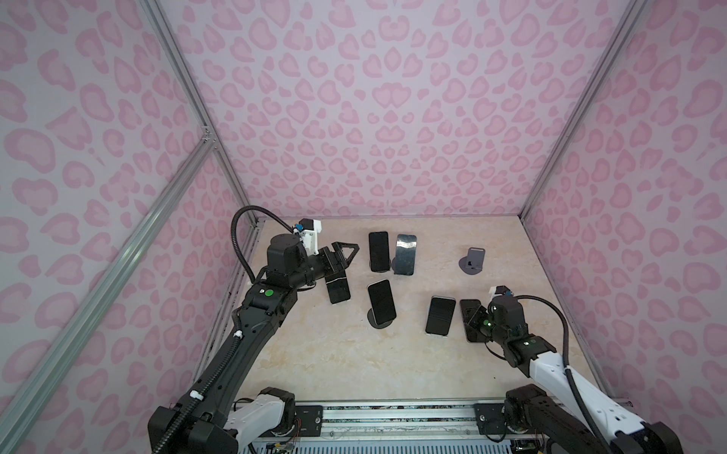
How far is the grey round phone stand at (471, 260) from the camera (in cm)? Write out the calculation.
Actual span ≈ 10.8 cm
Endpoints: (469, 275), (473, 246)
Span in the image = √((473 − 469)² + (275 − 246)²) = 29 px
Focal length ≈ 280 px
Distance from the camera = focal length × actual span ÷ span in the image = 280 × 10.8 ÷ 29 = 104.3 cm
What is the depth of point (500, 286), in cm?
79.4
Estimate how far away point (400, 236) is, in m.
1.016
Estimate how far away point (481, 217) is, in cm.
123.7
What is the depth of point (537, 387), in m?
0.679
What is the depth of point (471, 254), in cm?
100.5
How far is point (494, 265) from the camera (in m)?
1.074
